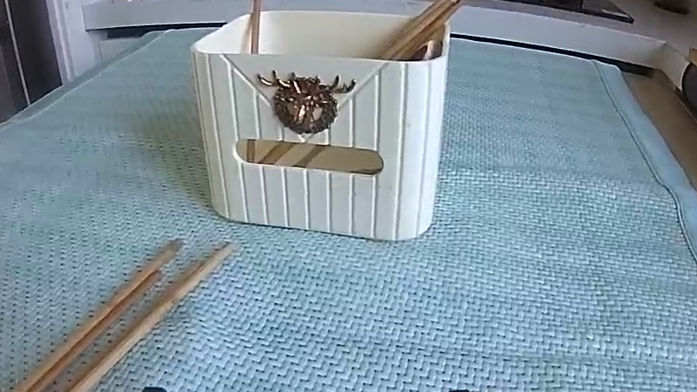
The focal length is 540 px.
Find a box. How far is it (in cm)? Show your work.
Position in the image: (320, 132)
Edges: (202, 127), (442, 123)
Size in pixels = sqrt((442 - 202)^2 + (127 - 123)^2) = 240 px
True size: about 15.5 cm
Depth = focal length * true size / size in pixels = 540 * 15.5 / 240 = 34.9 cm
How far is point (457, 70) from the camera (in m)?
0.644
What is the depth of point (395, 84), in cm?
28.9
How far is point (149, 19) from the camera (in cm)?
88.2
